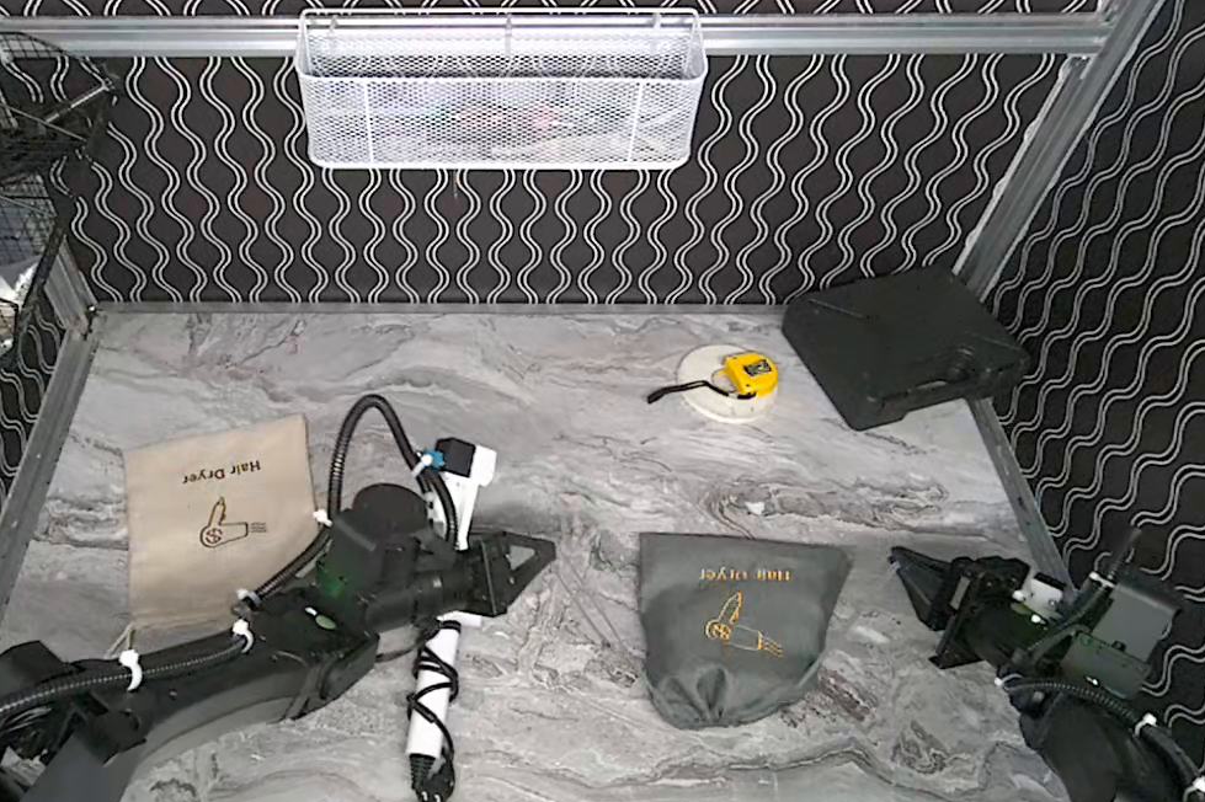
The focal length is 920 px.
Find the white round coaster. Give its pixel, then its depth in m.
(704, 363), 1.168 m
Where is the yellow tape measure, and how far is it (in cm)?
(753, 374), 112.8 cm
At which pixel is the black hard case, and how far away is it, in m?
(933, 335), 1.143 m
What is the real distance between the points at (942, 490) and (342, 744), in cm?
72.4
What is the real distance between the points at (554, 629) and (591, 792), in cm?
16.2
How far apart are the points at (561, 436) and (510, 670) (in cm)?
30.2
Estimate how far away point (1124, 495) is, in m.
0.932
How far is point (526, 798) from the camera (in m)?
0.841
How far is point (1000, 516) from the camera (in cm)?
103.0
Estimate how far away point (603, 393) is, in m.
1.145
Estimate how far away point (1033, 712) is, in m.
0.656
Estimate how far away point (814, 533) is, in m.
1.016
